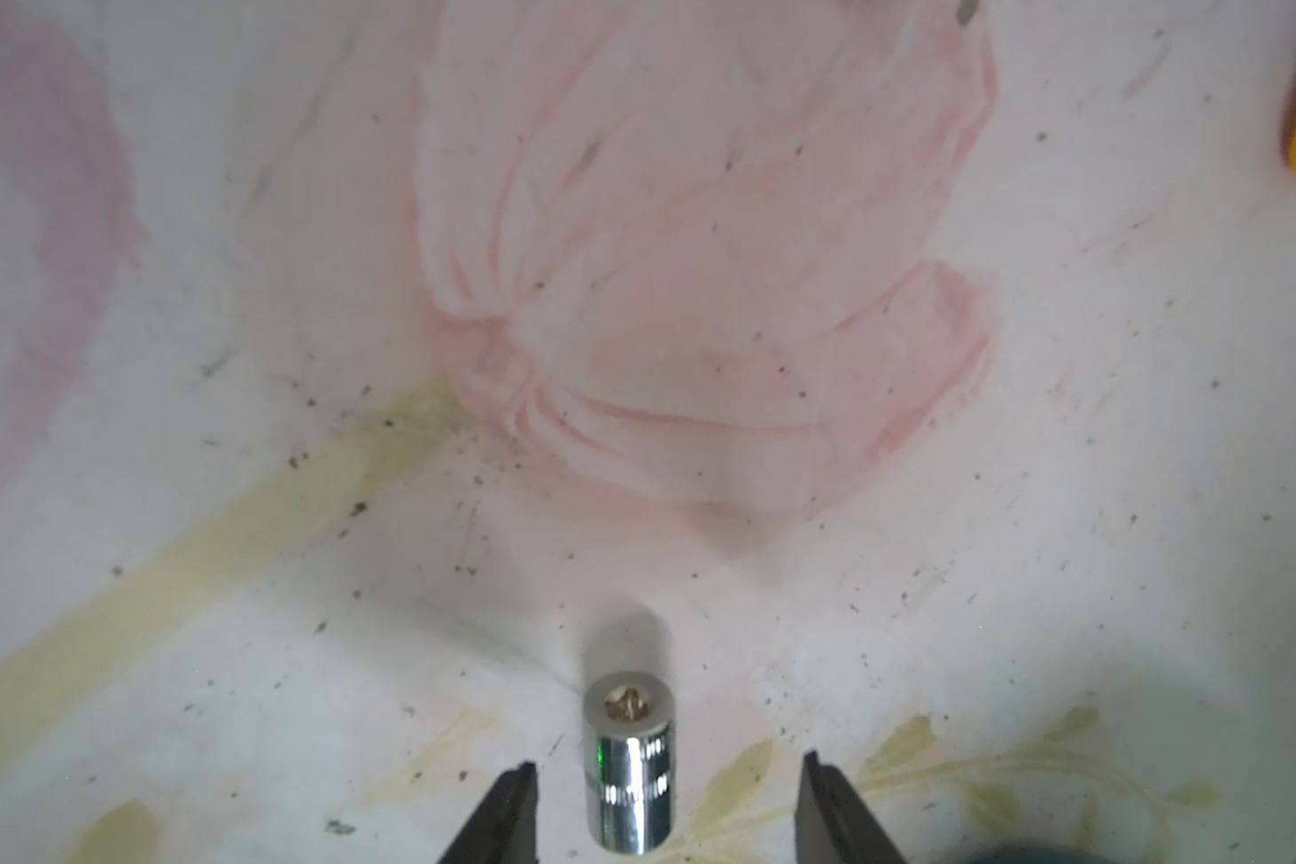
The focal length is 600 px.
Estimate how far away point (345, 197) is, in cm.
8.6
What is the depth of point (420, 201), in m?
0.09
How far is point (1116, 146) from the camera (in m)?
0.12
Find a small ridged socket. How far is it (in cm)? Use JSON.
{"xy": [631, 704], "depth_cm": 11.4}
